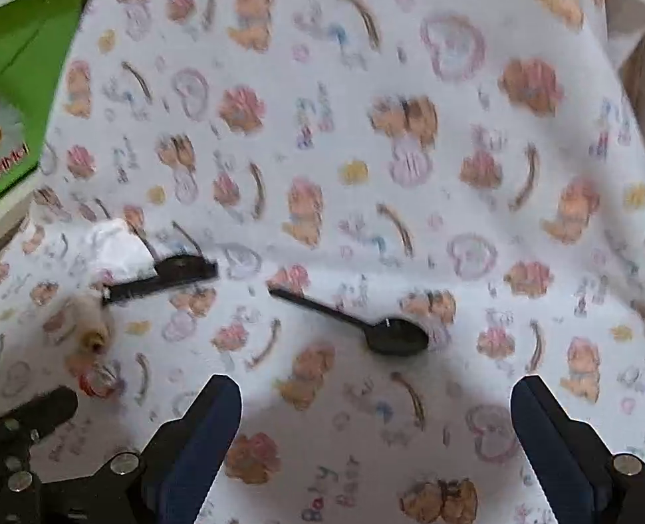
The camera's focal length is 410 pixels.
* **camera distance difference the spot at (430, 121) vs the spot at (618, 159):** 4.7 cm
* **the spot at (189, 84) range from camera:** 24.2 cm
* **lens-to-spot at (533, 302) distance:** 24.7 cm
